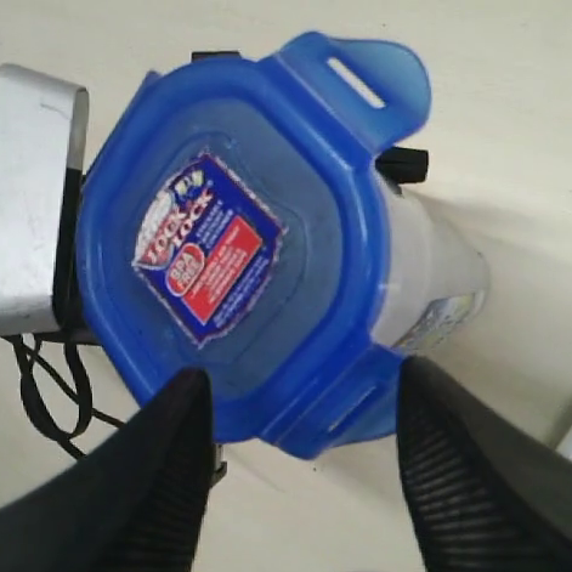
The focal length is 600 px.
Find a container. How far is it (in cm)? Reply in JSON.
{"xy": [249, 251], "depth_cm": 13.3}
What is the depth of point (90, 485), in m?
0.073
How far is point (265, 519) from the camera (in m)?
0.331
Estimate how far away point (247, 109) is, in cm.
13.2
